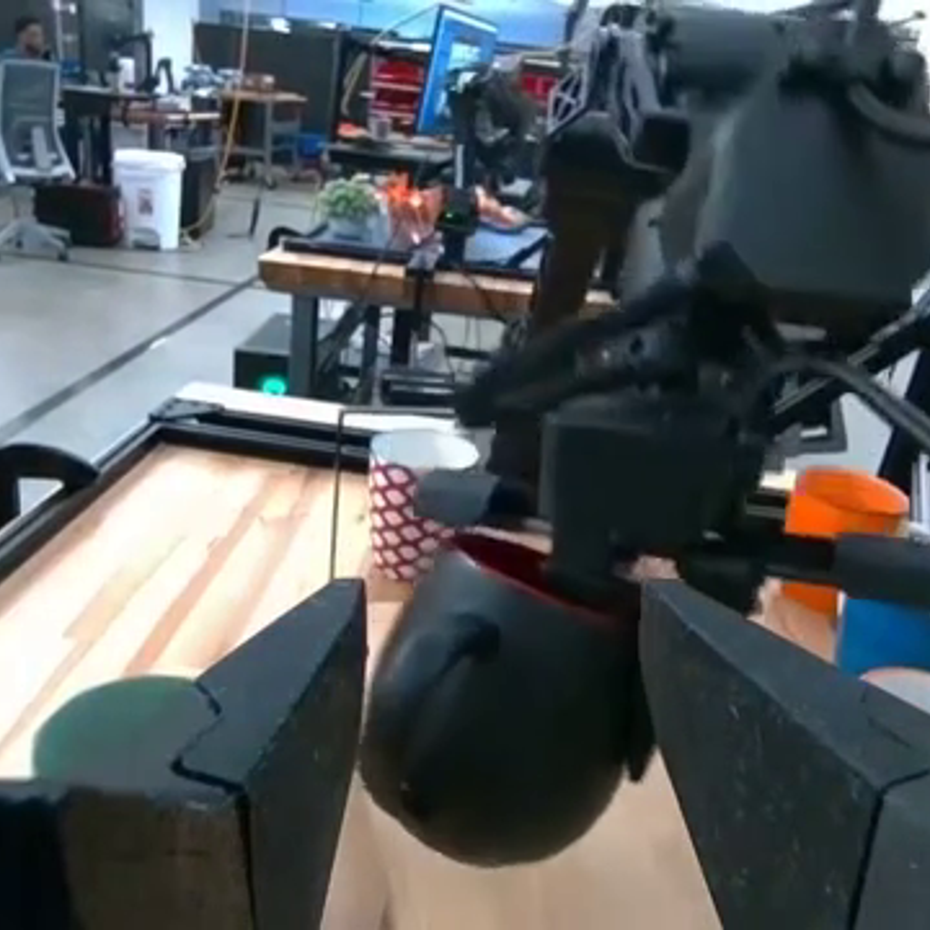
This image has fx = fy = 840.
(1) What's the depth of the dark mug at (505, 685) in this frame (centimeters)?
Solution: 28.6
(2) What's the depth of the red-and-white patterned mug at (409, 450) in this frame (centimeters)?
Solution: 65.2
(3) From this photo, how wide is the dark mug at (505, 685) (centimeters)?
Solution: 9.8
